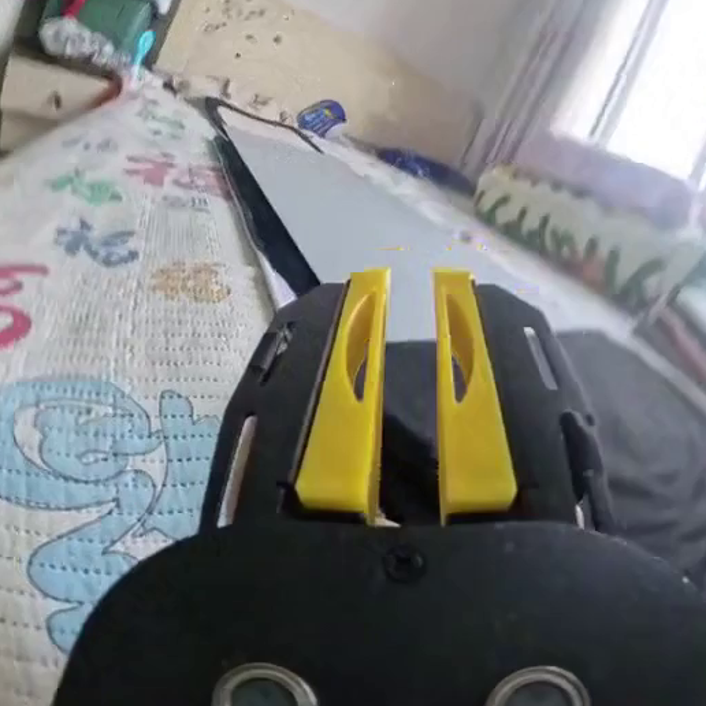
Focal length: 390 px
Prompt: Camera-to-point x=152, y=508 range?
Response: Looking through the camera, point x=152, y=508 is about 0.6 feet away.

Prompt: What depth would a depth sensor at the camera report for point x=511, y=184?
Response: Relative to the camera, point x=511, y=184 sits at a depth of 5.2 feet.

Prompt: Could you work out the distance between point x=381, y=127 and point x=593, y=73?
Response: The segment joining point x=381, y=127 and point x=593, y=73 has a length of 5.0 feet.

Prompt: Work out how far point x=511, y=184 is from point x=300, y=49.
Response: Going straight from point x=511, y=184 to point x=300, y=49 covers 5.1 feet.

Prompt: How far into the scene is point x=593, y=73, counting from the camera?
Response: Along the camera's viewing axis, point x=593, y=73 is 5.5 feet out.

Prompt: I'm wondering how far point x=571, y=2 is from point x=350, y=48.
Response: Straight-line distance, point x=350, y=48 to point x=571, y=2: 5.4 feet.

